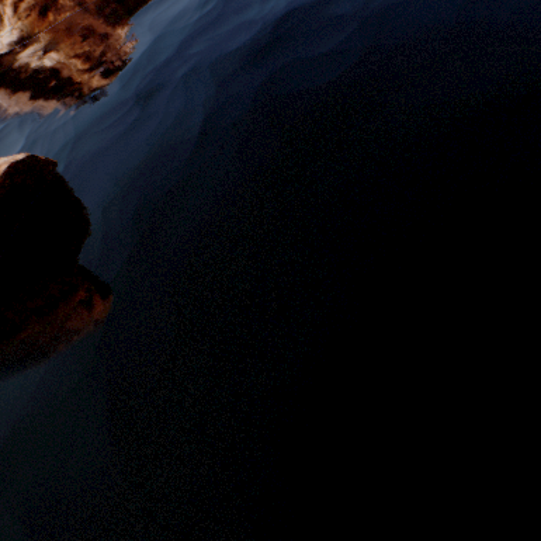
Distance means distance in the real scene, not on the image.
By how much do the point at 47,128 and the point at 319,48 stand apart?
17.0 meters

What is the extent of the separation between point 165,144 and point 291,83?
5959 millimetres

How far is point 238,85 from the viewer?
18702 mm

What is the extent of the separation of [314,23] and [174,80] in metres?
7.56

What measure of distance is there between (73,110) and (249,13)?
1143 centimetres

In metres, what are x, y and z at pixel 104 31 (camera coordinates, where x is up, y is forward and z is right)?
(17.33, 31.63, -11.88)

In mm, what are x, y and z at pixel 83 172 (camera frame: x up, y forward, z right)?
(4618, 21021, -8392)

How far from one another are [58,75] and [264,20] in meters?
17.3

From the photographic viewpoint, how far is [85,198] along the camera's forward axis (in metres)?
19.6

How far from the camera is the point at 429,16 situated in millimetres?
14934

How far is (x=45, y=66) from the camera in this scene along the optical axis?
33166 mm

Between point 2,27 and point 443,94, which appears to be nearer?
point 443,94

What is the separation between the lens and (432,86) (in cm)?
1309

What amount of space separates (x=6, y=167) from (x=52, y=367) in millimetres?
9247

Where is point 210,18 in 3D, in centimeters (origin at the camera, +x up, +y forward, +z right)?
(1429, 2413, -341)

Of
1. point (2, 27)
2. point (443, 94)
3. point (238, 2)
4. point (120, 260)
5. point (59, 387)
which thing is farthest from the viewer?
point (2, 27)

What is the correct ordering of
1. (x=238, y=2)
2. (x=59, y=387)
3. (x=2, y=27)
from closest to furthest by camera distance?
(x=59, y=387), (x=238, y=2), (x=2, y=27)

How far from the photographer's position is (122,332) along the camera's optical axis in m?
14.2

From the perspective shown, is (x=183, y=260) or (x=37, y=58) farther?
(x=37, y=58)

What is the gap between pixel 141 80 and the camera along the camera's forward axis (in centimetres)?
2367

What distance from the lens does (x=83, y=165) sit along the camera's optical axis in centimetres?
2141

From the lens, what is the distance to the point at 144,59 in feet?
82.5
